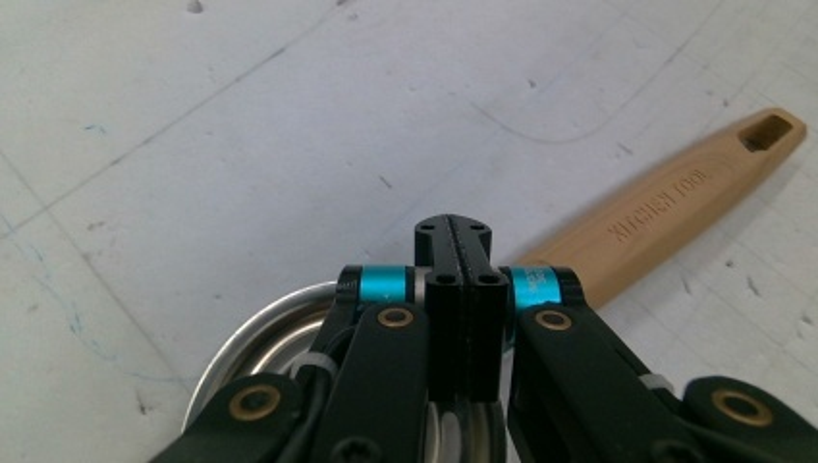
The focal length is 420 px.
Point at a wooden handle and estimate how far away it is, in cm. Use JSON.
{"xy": [631, 232], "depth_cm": 11.2}
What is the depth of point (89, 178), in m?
0.127
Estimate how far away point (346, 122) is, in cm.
13.9
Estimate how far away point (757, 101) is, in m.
0.149
